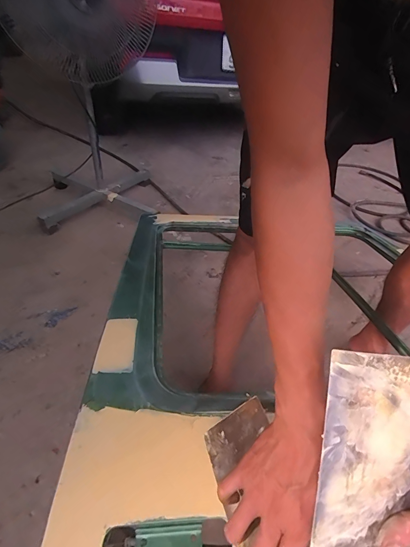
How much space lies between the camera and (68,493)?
381mm

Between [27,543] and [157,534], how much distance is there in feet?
1.22

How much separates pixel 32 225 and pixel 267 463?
52.50 inches

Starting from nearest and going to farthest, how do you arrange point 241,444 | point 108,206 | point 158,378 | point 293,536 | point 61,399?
1. point 293,536
2. point 241,444
3. point 158,378
4. point 61,399
5. point 108,206

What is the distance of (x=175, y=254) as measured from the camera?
3.974ft

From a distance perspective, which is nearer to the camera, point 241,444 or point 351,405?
point 351,405

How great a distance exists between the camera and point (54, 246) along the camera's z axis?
1213 mm

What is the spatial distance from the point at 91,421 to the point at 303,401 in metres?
0.32

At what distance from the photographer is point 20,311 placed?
940 mm

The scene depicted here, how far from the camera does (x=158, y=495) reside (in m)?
0.39

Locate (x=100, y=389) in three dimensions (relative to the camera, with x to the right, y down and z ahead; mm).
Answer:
(-168, 187, 493)

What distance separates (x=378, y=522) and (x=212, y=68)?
1982mm

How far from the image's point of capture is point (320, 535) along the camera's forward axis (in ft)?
0.81

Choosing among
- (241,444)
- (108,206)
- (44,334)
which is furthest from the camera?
(108,206)

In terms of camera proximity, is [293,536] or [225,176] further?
[225,176]

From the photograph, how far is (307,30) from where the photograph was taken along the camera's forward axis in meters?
0.19

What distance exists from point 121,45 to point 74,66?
0.17 metres

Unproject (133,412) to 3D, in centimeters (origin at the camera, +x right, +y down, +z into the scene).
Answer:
(-10.9, 21.1, 46.5)

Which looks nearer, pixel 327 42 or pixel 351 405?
pixel 327 42

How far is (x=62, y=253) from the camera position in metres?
1.19

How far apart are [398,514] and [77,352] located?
79.9 cm

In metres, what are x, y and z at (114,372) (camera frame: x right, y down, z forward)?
(-0.154, 0.168, 0.519)

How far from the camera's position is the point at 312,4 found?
182 mm
